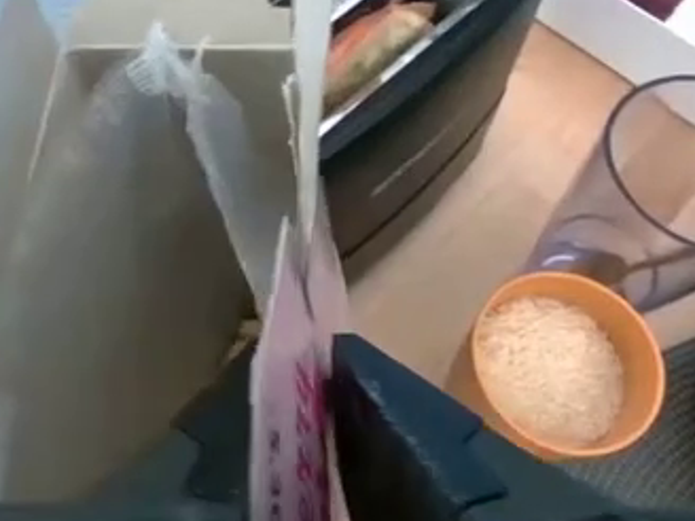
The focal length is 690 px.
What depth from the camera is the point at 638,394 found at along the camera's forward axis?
32.0 cm

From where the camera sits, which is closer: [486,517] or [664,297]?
[486,517]

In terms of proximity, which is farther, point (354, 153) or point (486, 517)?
point (354, 153)

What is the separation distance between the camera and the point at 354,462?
9.0 cm

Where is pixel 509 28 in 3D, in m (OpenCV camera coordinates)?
(0.073, -0.108, 0.330)

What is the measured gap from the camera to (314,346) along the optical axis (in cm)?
9.8

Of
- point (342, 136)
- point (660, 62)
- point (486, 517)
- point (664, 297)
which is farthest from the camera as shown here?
point (660, 62)

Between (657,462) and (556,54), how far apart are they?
0.28 m

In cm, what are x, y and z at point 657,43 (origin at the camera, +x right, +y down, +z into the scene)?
(19.5, -14.0, 47.1)

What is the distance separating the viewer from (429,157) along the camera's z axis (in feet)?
1.16

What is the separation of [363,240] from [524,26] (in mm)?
134

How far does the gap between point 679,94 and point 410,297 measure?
0.570ft

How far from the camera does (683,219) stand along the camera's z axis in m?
0.37

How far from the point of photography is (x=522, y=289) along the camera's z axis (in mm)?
330

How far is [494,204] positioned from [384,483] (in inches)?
15.44

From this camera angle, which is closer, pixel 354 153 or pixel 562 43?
pixel 354 153

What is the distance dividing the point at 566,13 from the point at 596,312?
0.857ft

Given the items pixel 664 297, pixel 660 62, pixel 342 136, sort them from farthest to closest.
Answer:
pixel 660 62 → pixel 664 297 → pixel 342 136

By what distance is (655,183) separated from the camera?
360mm

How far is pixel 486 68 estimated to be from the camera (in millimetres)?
340

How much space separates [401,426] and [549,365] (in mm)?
269

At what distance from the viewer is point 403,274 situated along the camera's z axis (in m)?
0.43

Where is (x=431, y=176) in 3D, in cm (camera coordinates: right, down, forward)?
(4.4, -4.6, 38.7)
